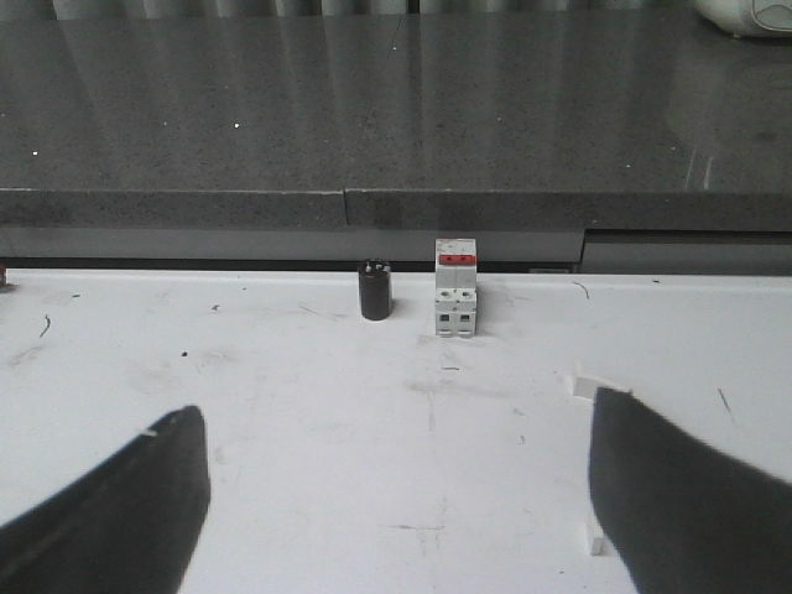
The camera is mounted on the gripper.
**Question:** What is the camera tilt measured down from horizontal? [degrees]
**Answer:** 39 degrees.

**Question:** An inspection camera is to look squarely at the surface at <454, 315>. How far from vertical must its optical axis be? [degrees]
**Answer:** 90 degrees.

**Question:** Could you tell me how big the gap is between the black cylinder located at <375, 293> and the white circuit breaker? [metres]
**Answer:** 0.04 metres.

